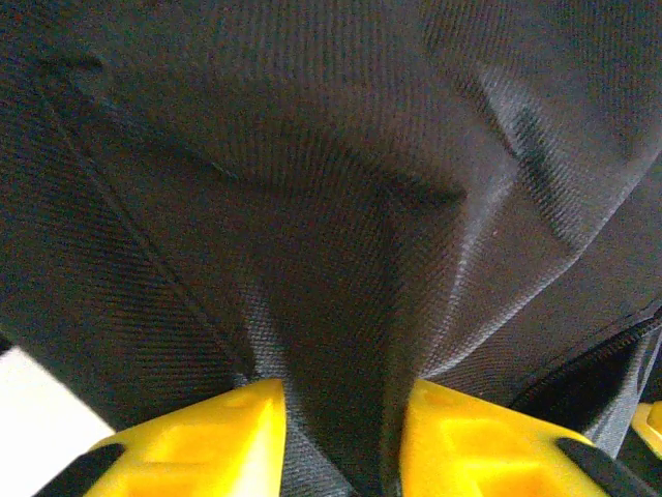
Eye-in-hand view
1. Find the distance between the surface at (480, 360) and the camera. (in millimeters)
It's about 108 mm away.
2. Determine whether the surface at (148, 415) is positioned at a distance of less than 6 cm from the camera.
No.
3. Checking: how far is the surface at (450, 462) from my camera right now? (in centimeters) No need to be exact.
It's 6 cm away.
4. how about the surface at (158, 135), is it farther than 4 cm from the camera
Yes.
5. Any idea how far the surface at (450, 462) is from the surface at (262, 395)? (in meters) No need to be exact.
roughly 0.04 m
